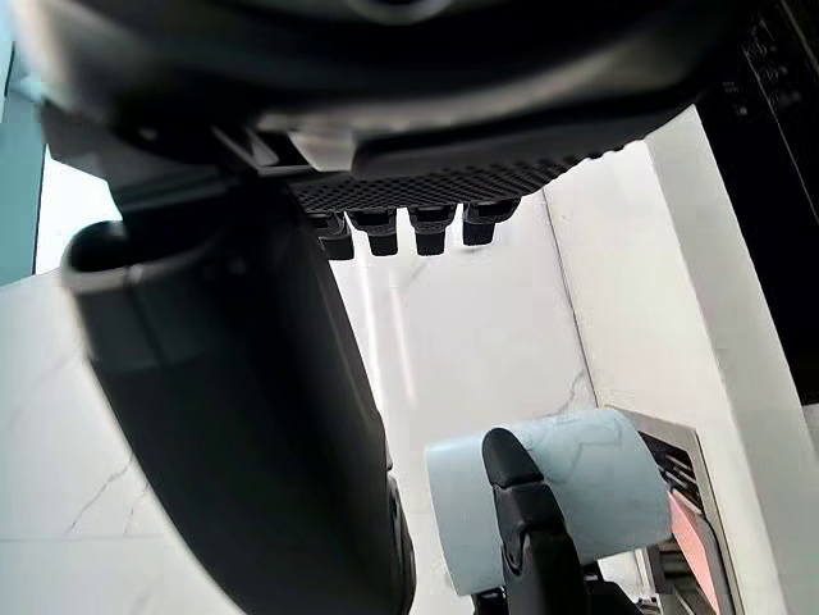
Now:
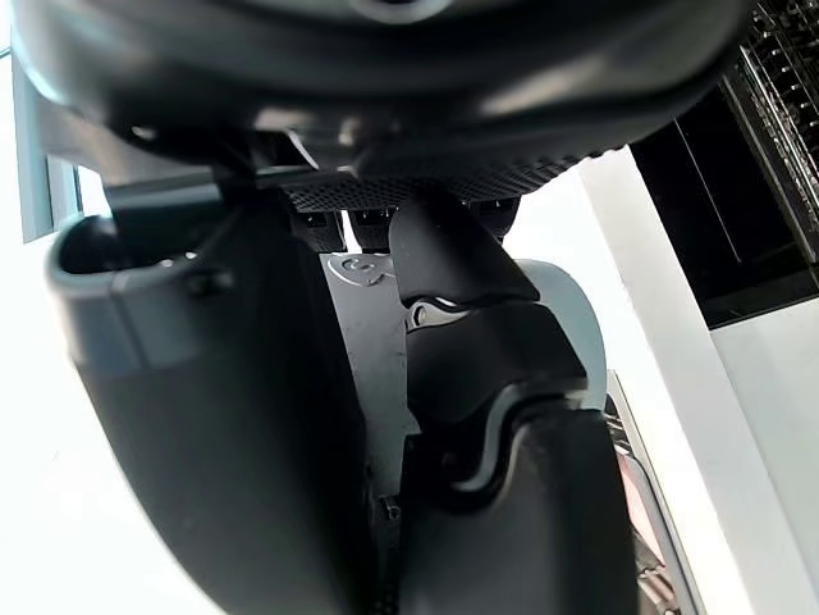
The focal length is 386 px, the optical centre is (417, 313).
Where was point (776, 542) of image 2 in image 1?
out of view
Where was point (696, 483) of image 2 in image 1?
[766, 562]
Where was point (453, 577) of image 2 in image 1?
out of view
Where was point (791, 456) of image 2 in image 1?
out of view
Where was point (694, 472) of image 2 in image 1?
[765, 550]
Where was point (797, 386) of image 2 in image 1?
out of view
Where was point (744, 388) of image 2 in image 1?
out of view
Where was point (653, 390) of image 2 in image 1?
[733, 460]
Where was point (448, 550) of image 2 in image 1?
out of view
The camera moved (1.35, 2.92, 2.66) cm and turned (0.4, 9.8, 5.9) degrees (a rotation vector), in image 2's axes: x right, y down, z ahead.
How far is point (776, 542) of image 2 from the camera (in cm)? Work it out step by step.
Same point in image 1: out of view, so can't triangulate
Estimated depth ≈ 23.0 cm
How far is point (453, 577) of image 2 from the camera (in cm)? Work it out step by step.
Same point in image 1: out of view, so can't triangulate
Estimated depth ≈ 6.1 cm
